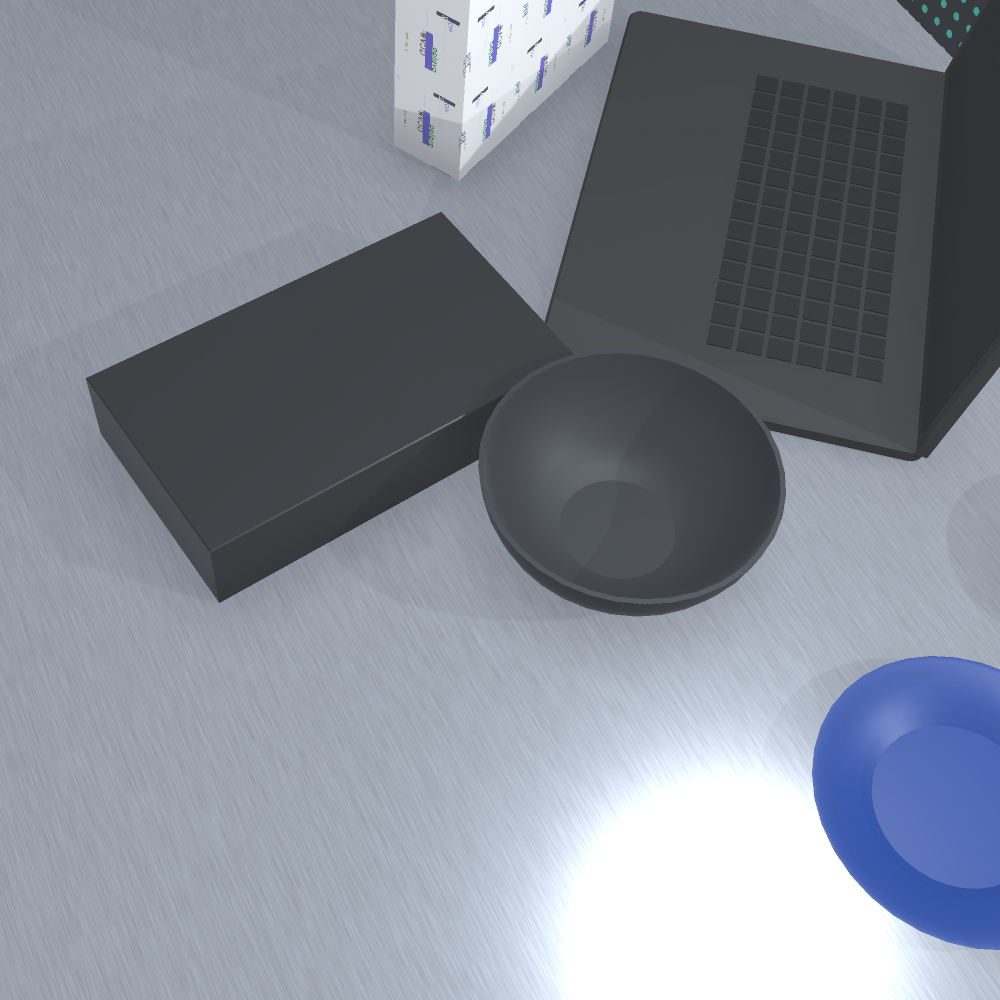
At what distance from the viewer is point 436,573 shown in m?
0.810

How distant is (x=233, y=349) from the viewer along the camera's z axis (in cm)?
81.9

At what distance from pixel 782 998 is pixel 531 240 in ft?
1.651

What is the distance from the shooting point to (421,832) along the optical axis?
2.379ft

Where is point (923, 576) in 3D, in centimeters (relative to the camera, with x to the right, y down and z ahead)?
(24.5, 4.4, 83.1)

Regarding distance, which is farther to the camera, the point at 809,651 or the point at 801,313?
the point at 801,313

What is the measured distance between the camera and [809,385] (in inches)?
35.00

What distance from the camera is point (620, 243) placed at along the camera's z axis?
37.19 inches

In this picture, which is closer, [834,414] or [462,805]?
[462,805]

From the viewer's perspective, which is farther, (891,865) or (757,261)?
(757,261)

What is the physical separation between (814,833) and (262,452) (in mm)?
354

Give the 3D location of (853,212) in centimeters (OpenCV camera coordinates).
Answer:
(23.9, -19.5, 97.4)

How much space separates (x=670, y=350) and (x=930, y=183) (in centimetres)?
25.1

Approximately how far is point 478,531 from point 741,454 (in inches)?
6.16

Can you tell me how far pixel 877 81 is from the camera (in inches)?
41.46

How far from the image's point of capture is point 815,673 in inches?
31.15

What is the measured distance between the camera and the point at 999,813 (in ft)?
2.455

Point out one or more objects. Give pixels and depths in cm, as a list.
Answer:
- laptop [797, 228]: 96.2 cm
